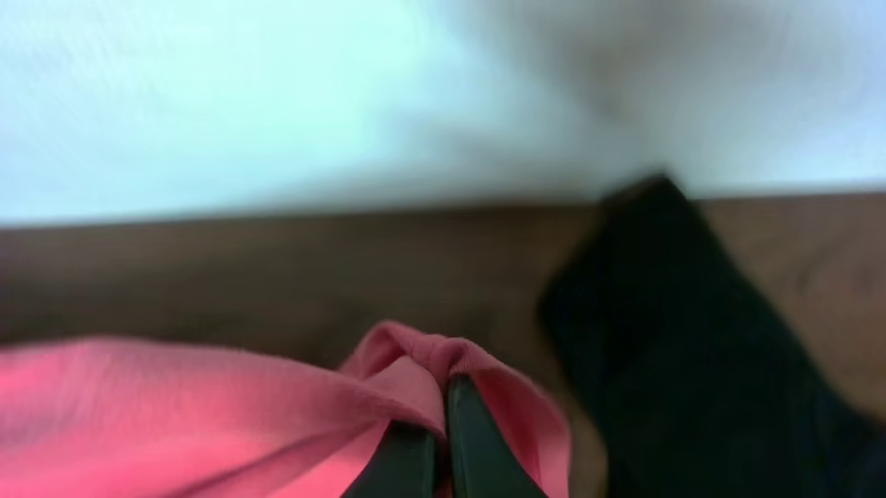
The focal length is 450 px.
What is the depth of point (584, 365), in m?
0.237
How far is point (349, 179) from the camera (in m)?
0.264
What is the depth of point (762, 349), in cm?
21.8
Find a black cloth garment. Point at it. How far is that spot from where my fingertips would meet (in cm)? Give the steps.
Where the fingertips would meet: at (437, 411), depth: about 9.5 cm
Black cloth garment: at (727, 423), depth: about 21.0 cm
Ahead = object depth - fingertip depth = 21.0 - 9.5 = 11.5 cm
Right of the fingertips: about 13.6 cm
Down from the fingertips: about 4.9 cm
Total distance = sqrt(ahead^2 + right^2 + down^2) = sqrt(11.5^2 + 13.6^2 + 4.9^2) = 18.5 cm
